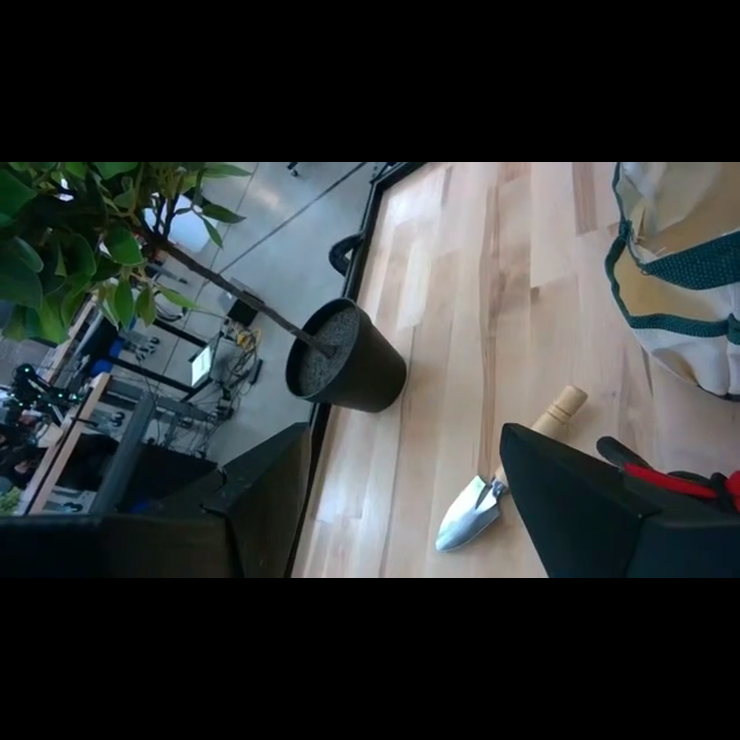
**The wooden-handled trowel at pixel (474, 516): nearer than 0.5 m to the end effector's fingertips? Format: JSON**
{"estimate": true}

